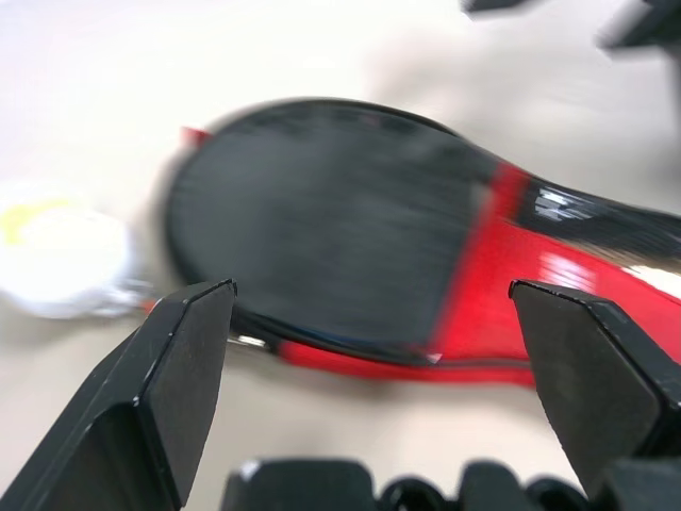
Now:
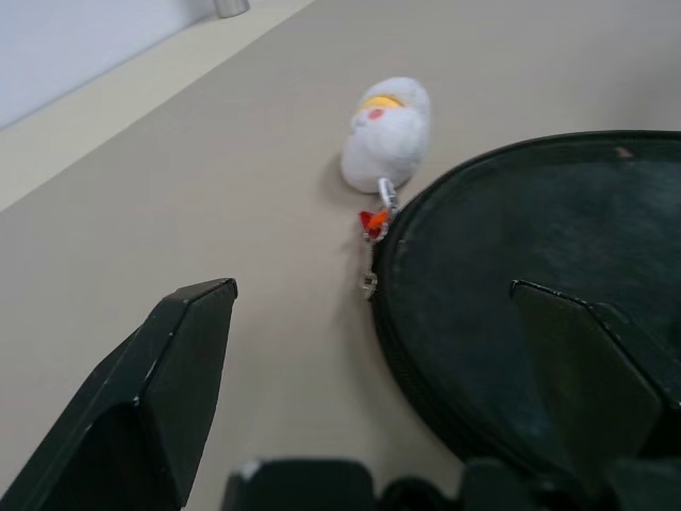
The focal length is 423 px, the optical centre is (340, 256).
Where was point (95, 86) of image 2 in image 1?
out of view
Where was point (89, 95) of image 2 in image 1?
out of view
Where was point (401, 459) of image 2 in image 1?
hidden
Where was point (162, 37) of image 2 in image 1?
out of view
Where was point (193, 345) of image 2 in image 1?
on the gripper
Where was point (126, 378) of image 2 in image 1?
on the gripper
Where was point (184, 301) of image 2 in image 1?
on the gripper
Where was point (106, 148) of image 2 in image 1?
out of view
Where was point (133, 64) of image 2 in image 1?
out of view
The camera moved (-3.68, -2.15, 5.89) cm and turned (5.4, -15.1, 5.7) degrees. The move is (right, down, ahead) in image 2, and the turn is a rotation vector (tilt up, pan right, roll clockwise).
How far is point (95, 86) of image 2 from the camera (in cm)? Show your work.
Match in image 1: out of view, so can't triangulate
Estimated depth ~ 54.3 cm
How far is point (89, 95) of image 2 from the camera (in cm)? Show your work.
Match in image 1: out of view, so can't triangulate
Estimated depth ~ 52.3 cm
